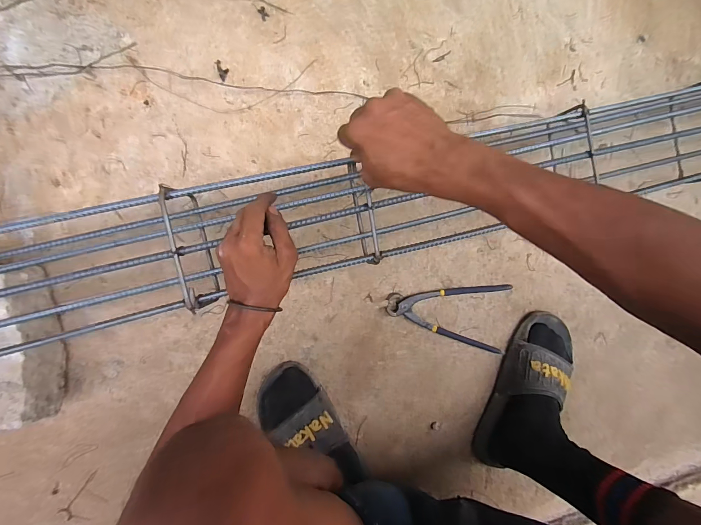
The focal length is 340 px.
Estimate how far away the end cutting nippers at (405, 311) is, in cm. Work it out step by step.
Endpoints: (386, 310), (511, 286)
Actual size ~ 21.0 cm
Size in pixels = sqrt((511 - 386)**2 + (310 - 286)**2) = 127 px
Depth = focal length * actual size / size in pixels = 340 * 21.0 / 127 = 56.2 cm
